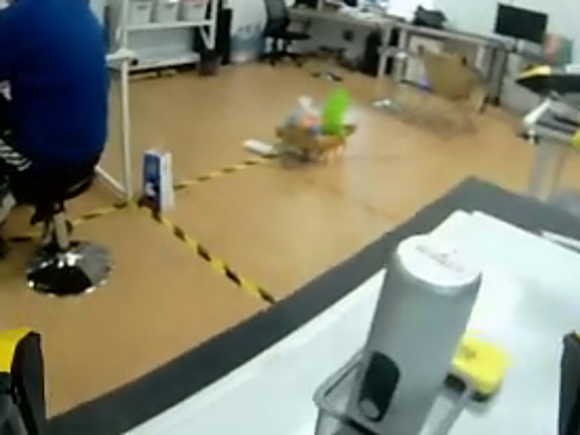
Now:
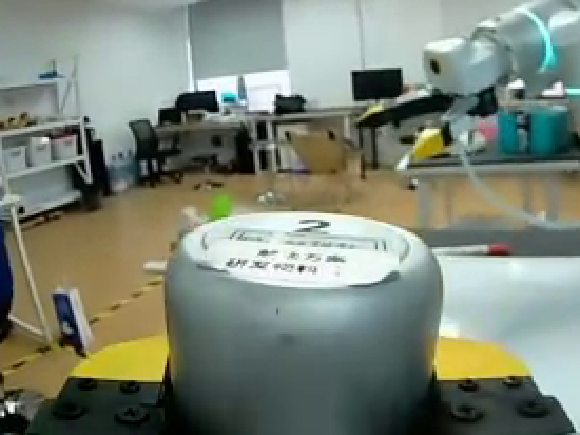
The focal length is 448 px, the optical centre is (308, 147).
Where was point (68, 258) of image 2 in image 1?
[170, 120]
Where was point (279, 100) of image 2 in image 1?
[420, 11]
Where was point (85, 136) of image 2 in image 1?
[216, 2]
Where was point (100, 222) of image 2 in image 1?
[211, 89]
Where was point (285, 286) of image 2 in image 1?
moved
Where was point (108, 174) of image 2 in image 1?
[231, 44]
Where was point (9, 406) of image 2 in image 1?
[70, 258]
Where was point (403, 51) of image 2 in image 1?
out of view
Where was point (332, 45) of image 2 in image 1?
out of view
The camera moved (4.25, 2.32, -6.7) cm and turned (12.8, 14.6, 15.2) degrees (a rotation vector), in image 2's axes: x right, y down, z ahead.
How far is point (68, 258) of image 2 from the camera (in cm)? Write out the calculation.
In image 1: (170, 120)
Lens distortion: too large to triangulate
Depth by eye ≈ 297.7 cm
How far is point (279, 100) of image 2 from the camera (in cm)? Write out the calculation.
In image 1: (420, 11)
Lens distortion: too large to triangulate
Depth by eye ≈ 532.3 cm
